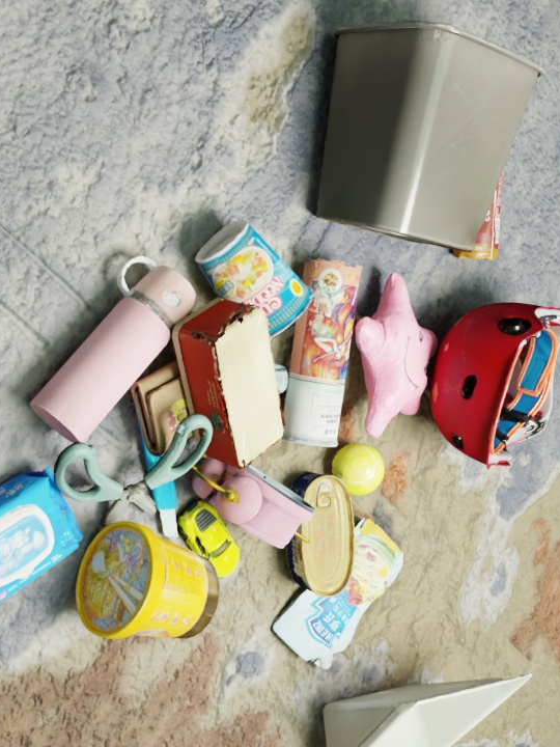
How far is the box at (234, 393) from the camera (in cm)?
100.3
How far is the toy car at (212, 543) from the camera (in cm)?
108.9
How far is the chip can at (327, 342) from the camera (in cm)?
112.2
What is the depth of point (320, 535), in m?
1.14
